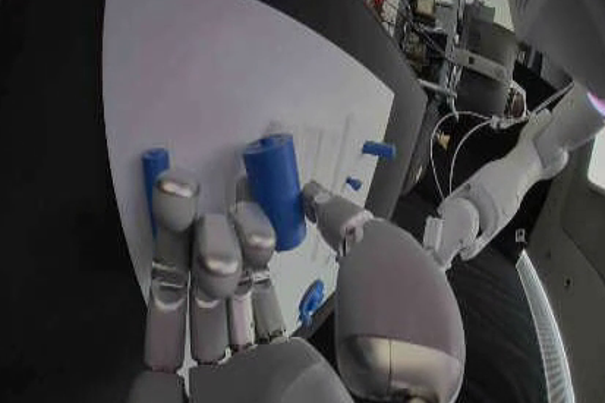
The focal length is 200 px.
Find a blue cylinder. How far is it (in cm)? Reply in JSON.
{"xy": [270, 161], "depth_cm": 11.2}
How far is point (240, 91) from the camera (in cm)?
12.0
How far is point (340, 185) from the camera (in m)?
0.263
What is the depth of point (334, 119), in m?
0.205
